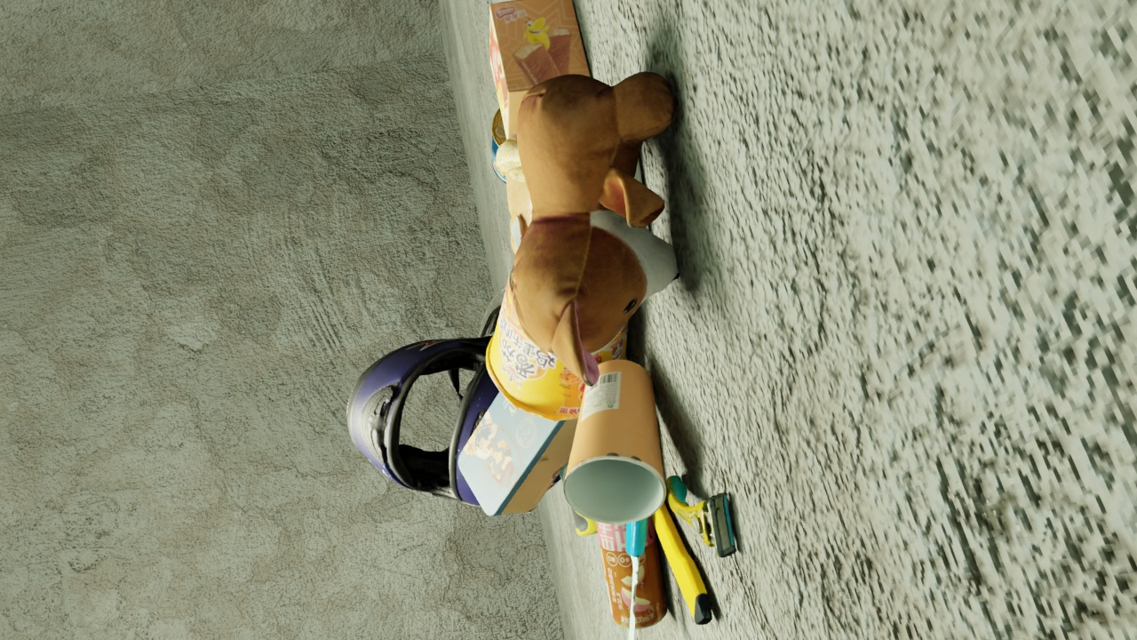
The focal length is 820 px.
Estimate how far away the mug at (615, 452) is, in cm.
66.4
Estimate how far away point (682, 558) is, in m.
0.690
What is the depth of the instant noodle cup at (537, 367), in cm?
74.8
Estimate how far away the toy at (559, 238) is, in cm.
55.4
